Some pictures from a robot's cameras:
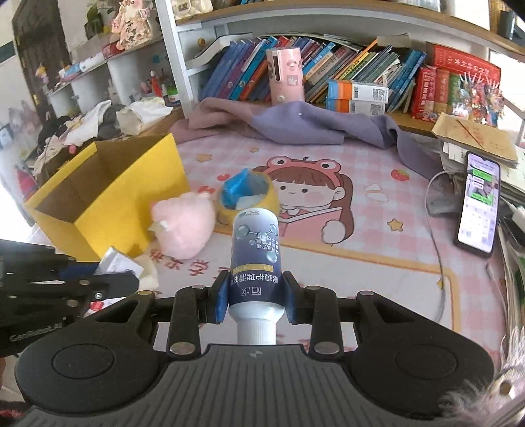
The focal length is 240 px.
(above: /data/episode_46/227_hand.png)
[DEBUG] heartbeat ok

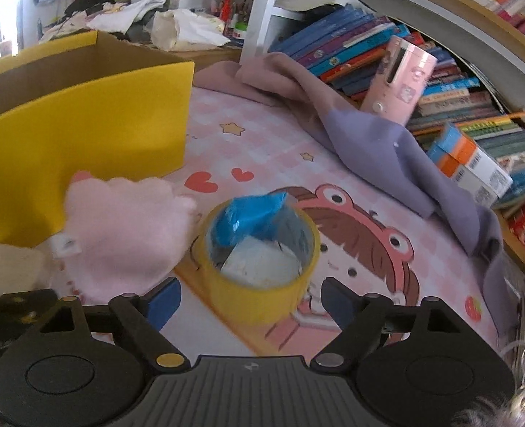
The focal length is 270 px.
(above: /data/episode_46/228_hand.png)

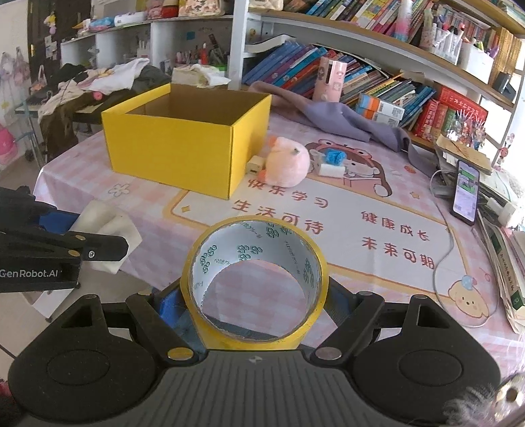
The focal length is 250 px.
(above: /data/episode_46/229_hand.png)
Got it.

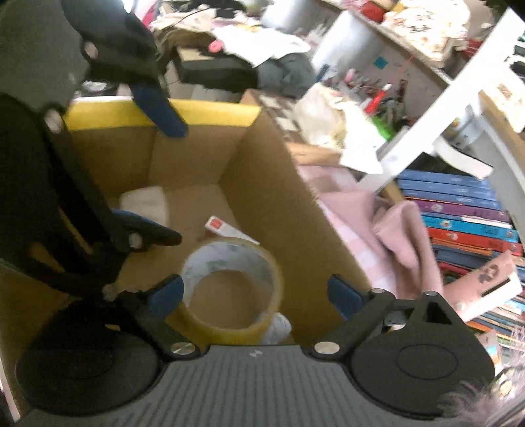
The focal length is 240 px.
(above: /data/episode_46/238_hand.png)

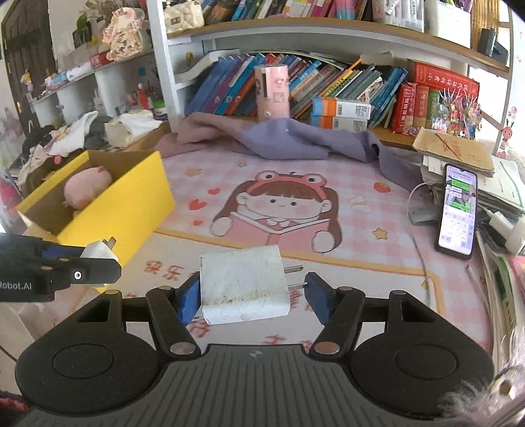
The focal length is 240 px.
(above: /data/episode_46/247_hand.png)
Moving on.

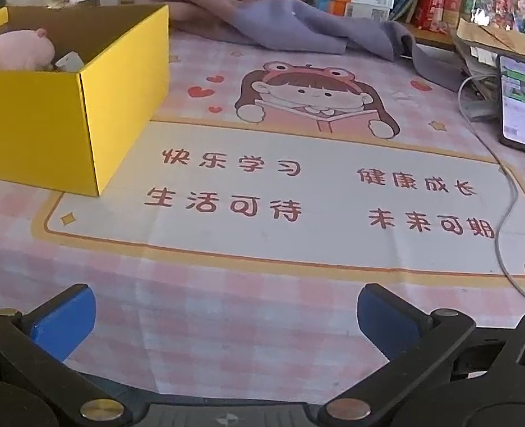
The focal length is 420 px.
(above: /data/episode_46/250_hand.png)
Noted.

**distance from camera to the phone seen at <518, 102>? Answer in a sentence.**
Seen from the camera, the phone seen at <518, 102> lies at a depth of 51.7 cm.

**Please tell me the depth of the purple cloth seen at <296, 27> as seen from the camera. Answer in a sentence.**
In camera coordinates, the purple cloth seen at <296, 27> has a depth of 63.4 cm.

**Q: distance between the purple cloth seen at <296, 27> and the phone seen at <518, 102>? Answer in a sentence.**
The distance separating the purple cloth seen at <296, 27> and the phone seen at <518, 102> is roughly 37.2 cm.

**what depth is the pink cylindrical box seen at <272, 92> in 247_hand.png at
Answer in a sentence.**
The pink cylindrical box seen at <272, 92> in 247_hand.png appears at a camera distance of 52.8 cm.

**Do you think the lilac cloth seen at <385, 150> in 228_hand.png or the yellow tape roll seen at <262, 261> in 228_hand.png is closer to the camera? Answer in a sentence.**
Of the lilac cloth seen at <385, 150> in 228_hand.png and the yellow tape roll seen at <262, 261> in 228_hand.png, the camera is closer to the yellow tape roll.

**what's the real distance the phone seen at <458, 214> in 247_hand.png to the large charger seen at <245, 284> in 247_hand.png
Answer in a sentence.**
The straight-line distance between the phone seen at <458, 214> in 247_hand.png and the large charger seen at <245, 284> in 247_hand.png is 38.3 cm.

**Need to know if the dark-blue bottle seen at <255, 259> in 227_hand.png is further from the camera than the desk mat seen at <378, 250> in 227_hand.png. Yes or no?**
No

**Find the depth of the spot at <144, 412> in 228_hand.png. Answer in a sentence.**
The scene depth at the spot at <144, 412> in 228_hand.png is 3.7 cm.

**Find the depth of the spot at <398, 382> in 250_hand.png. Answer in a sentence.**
The spot at <398, 382> in 250_hand.png is at a depth of 6.6 cm.

